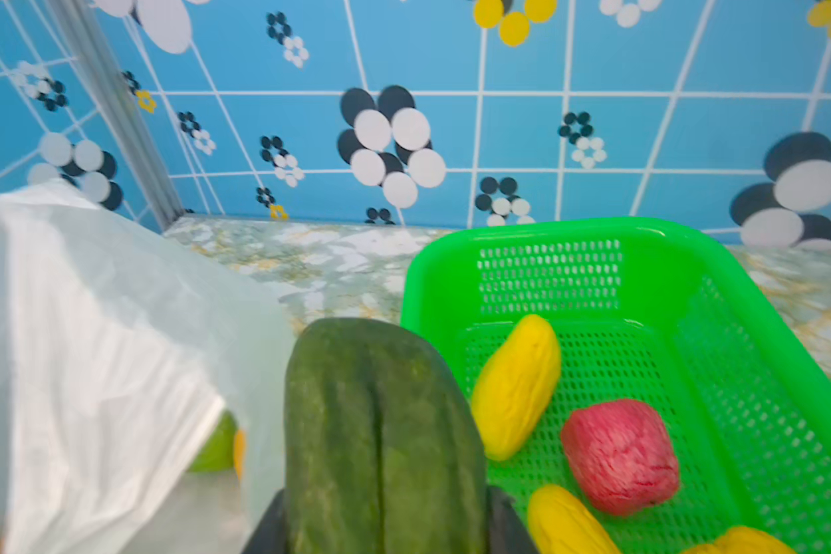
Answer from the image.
### To protect a centred gripper from the red fruit at (618,445), on which side should a bumper pad go, left or right?
Right.

### If this picture were projected onto a screen, which side would the red fruit at (618,445) be on for the audience in front: left or right?
Right.

